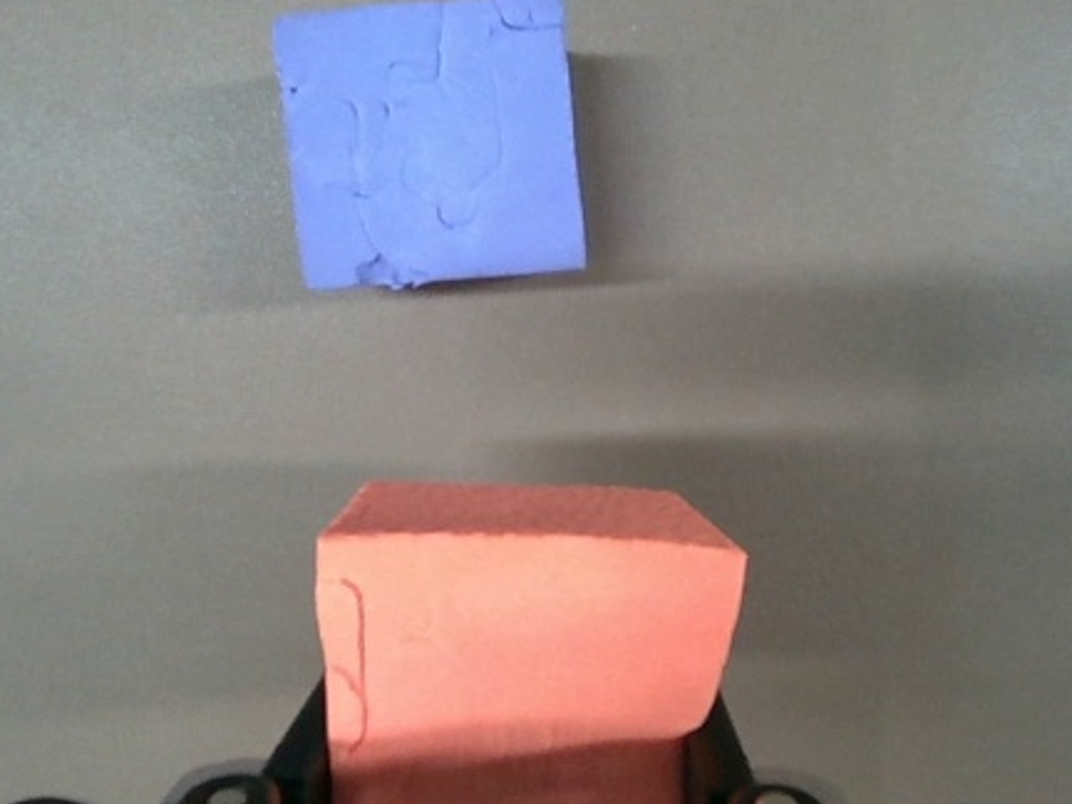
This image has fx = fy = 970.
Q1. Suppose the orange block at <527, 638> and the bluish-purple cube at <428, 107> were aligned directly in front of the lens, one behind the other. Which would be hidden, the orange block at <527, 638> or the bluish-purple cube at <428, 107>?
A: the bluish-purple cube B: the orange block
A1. A

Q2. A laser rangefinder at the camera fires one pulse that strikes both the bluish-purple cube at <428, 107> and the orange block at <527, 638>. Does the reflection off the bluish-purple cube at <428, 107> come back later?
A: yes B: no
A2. A

